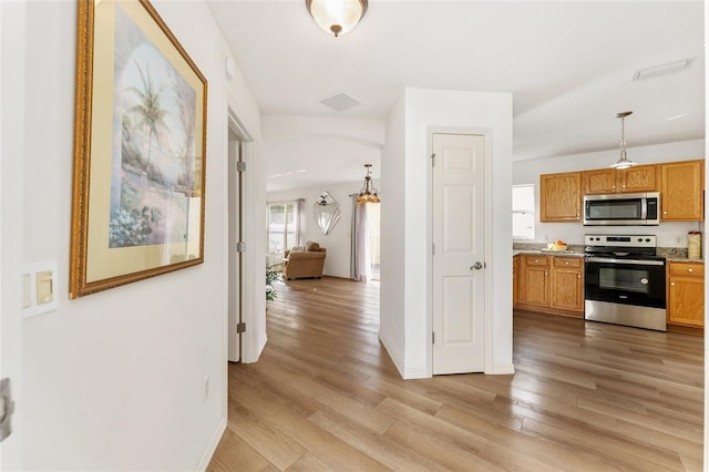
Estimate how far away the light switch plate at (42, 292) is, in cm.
68.5
